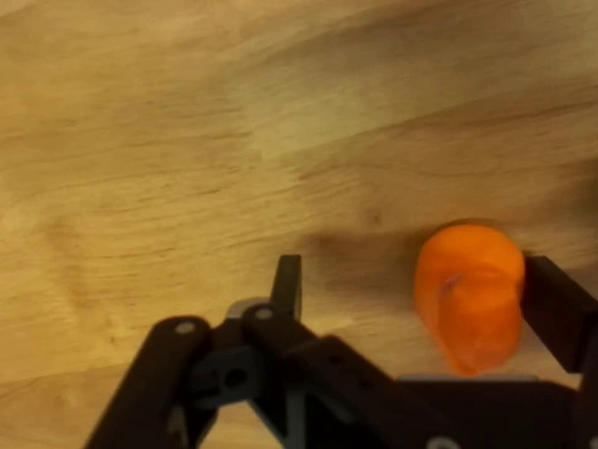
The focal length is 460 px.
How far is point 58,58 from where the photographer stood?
0.174 metres

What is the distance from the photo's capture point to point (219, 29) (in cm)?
15.6

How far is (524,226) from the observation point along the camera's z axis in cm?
15.5

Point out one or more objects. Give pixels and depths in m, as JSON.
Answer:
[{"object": "rubber duck", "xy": [473, 299], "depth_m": 0.138}]

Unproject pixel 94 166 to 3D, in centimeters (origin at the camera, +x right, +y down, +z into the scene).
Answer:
(-8.1, -2.3, 18.8)

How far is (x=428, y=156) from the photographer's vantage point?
154mm

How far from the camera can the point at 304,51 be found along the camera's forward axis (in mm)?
152

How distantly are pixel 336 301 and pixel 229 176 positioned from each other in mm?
65

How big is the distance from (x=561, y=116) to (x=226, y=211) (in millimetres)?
122

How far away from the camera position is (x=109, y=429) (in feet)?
0.268

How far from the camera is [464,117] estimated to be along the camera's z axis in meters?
0.147

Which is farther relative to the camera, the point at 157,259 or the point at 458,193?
the point at 157,259

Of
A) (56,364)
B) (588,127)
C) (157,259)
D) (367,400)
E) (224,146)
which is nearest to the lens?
(367,400)

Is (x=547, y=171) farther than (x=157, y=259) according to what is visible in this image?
No

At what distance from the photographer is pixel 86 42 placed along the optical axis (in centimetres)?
16.9

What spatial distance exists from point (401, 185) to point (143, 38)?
104 millimetres

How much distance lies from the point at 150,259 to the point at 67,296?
0.051 m

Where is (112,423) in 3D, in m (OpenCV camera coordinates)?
(-0.033, 0.035, 0.083)
